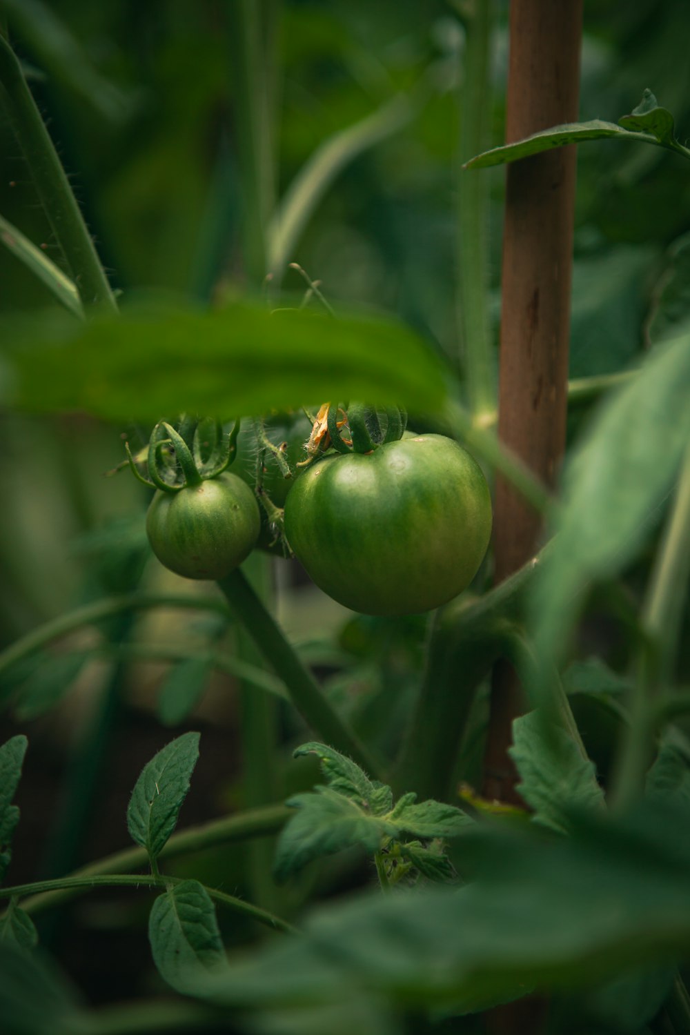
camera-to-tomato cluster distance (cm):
32.9
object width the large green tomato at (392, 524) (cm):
6.1
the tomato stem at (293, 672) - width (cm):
0.9
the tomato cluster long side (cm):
10.1
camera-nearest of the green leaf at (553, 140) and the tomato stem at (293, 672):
green leaf
